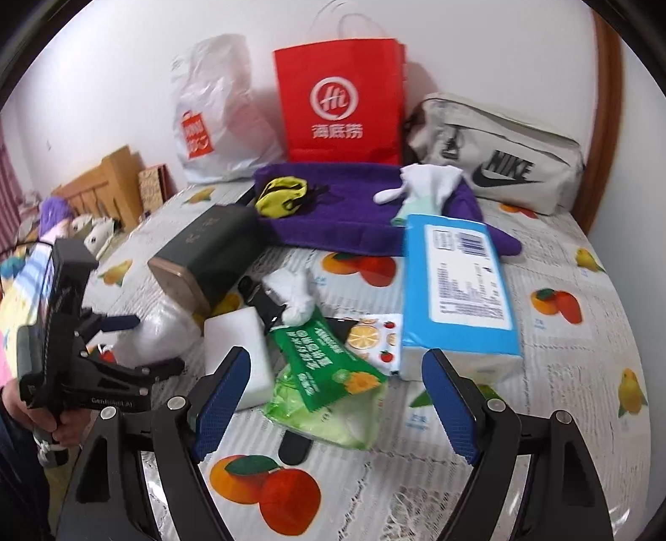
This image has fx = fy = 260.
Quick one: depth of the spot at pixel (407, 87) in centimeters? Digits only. 44
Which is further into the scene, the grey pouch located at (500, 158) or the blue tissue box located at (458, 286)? grey pouch
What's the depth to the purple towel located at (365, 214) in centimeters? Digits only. 37
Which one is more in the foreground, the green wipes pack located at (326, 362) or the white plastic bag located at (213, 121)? green wipes pack
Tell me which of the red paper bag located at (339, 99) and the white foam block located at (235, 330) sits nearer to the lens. white foam block
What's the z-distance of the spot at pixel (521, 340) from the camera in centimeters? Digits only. 20
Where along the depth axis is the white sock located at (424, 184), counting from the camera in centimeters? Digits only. 34
